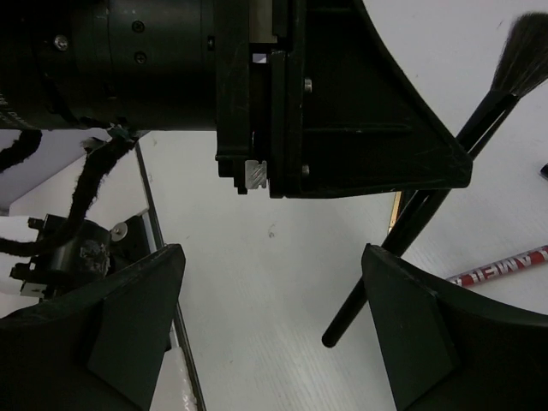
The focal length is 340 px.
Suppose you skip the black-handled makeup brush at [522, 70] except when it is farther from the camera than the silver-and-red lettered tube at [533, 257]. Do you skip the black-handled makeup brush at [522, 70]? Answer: yes
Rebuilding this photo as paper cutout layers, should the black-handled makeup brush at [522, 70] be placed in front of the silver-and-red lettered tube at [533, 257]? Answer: yes
